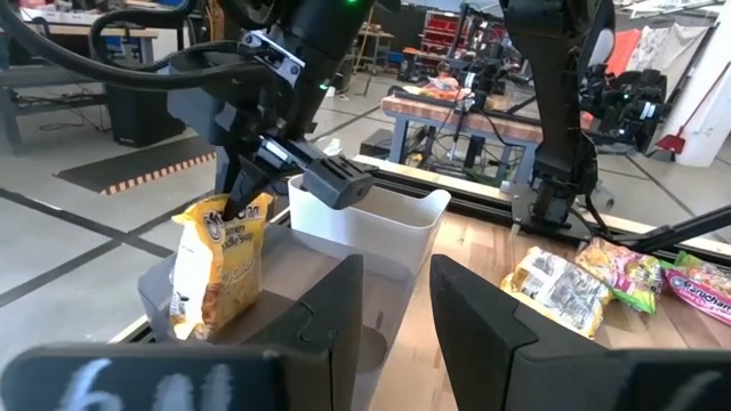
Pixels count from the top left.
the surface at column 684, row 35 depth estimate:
4659 millimetres
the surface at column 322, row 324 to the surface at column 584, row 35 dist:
453 millimetres
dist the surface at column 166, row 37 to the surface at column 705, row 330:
4261 millimetres
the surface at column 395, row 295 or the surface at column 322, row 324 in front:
the surface at column 322, row 324
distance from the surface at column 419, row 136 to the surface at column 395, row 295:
2186 millimetres
